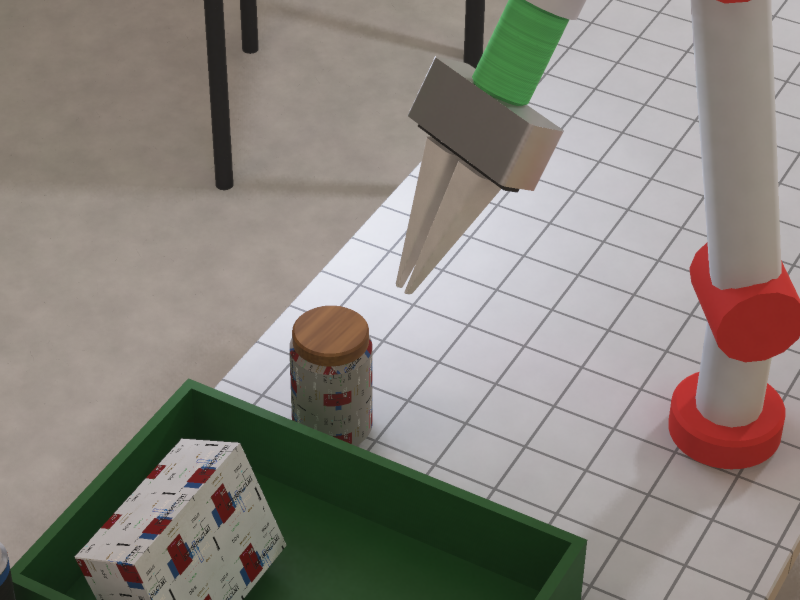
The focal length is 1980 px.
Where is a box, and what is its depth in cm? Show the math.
Position in the image: (186, 531)
Opposite edges: (135, 491), (247, 593)
Size in the image = √((247 - 135)² + (593 - 491)²) = 151 px
Actual size ≈ 12.4 cm
Distance from the camera = focal length · actual size / size in the image = 1980 · 12.4 / 151 = 162.6 cm
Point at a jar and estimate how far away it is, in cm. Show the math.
Position in the image: (332, 373)
Opposite edges: (330, 305), (330, 435)
Size in the image = 435 - 305 = 130 px
Actual size ≈ 11.4 cm
Distance from the camera = focal length · actual size / size in the image = 1980 · 11.4 / 130 = 173.6 cm
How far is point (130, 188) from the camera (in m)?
3.08
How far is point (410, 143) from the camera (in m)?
3.18
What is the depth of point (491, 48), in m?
1.52
